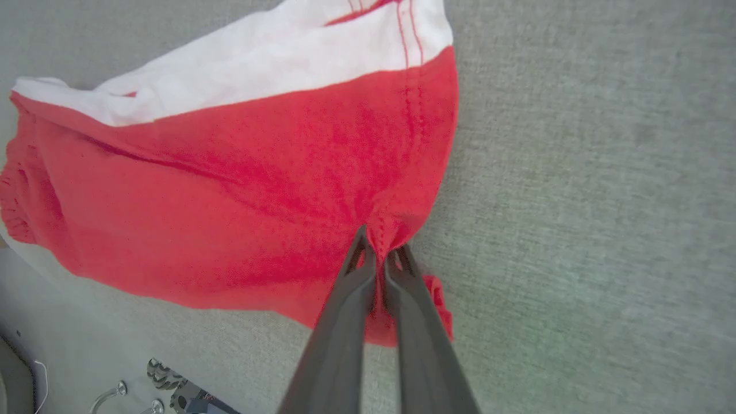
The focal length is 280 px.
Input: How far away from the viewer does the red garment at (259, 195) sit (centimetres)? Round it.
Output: 13 centimetres
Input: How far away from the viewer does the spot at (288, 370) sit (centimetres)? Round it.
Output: 14 centimetres
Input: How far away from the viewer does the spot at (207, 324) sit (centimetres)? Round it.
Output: 16 centimetres
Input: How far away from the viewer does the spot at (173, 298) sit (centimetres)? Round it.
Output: 16 centimetres
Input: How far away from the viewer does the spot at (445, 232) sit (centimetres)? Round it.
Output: 10 centimetres
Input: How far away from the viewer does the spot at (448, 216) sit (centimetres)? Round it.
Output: 10 centimetres
